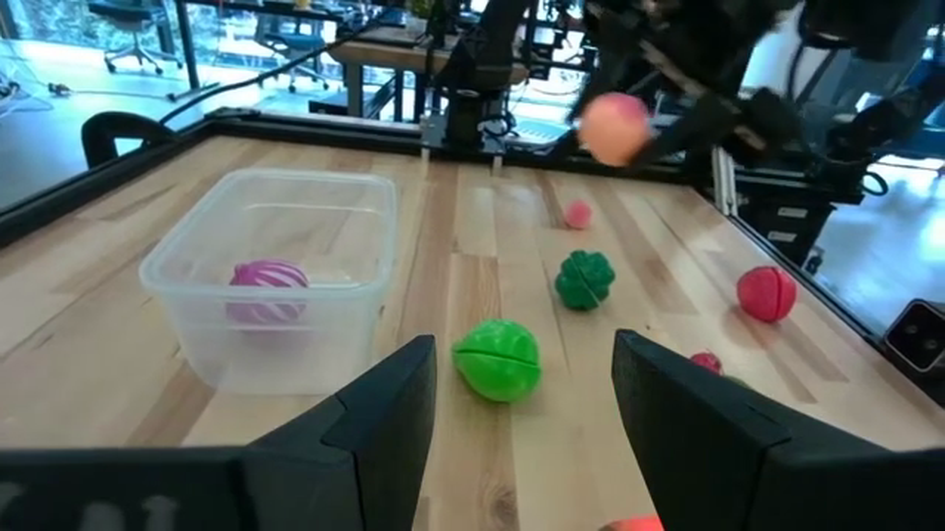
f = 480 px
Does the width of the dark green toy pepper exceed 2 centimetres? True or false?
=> True
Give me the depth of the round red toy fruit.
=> 41.4 centimetres
